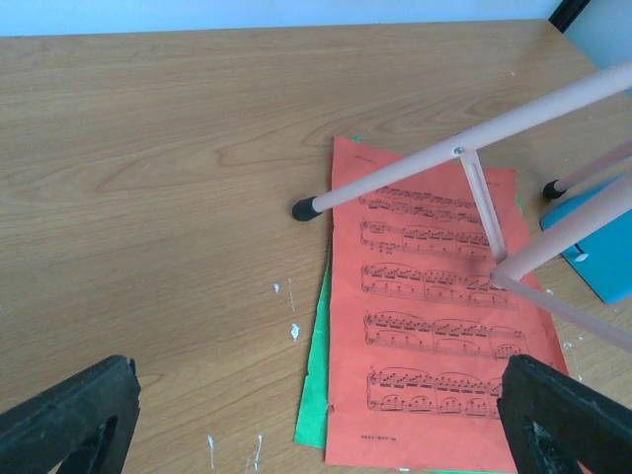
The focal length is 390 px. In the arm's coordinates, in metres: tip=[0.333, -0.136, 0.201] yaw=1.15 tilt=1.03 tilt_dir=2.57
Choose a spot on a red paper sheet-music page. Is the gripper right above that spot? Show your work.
Red paper sheet-music page: pixel (427, 336)
Going straight down, the gripper lands at: (246, 447)
Offset right in the picture ≈ 0.139 m
Offset up in the picture ≈ 0.085 m
Picture right, in the arm's axes = (cos(yaw), sin(yaw)) = (cos(1.15), sin(1.15)) = (0.408, 0.913)
Picture up, in the arm's axes = (-sin(yaw), cos(yaw)) = (-0.913, 0.408)
Move = offset right × picture right + offset up × picture up = 0.139 × (0.408, 0.913) + 0.085 × (-0.913, 0.408) = (-0.021, 0.162) m
New position = tip + move = (0.333, -0.136) + (-0.021, 0.162) = (0.312, 0.026) m
Distance to move = √((-0.021)² + 0.162²) = 0.163 m
Lined up (within 0.02 m)? 0.163 ≥ 0.02, so no
